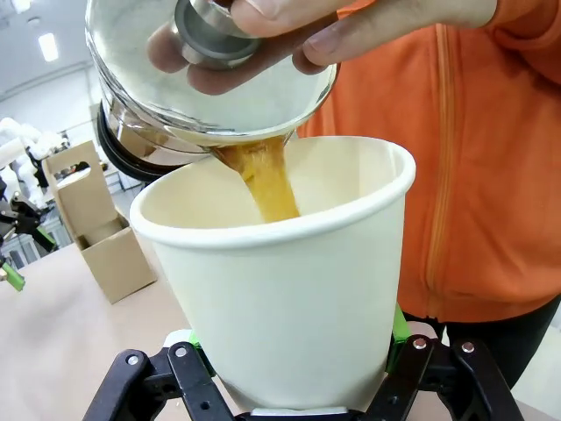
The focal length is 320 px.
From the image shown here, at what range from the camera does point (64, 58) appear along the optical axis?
3931mm

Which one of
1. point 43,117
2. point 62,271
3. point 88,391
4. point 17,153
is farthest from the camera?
point 43,117

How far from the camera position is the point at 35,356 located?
307mm

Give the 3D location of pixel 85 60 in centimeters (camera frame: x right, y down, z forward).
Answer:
(-355.0, -286.8, 453.8)

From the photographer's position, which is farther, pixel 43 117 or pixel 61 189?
pixel 43 117

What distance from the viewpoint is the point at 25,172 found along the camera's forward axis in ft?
6.78

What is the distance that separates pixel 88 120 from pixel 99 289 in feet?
20.19

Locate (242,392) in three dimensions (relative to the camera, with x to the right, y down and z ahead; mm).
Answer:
(-13, 58, 95)

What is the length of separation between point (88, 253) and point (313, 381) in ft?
1.29

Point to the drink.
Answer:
[267, 180]

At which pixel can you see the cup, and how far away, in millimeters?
(289,290), 69 millimeters

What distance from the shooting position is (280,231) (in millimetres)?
61

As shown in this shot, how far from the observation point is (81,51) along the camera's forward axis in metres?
3.99

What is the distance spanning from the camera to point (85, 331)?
0.35 meters

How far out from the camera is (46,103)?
459.1cm

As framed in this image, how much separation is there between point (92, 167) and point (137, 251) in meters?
0.15

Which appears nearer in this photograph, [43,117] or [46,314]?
[46,314]

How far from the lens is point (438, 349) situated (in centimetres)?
9.6

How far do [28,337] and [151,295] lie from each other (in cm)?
22.2
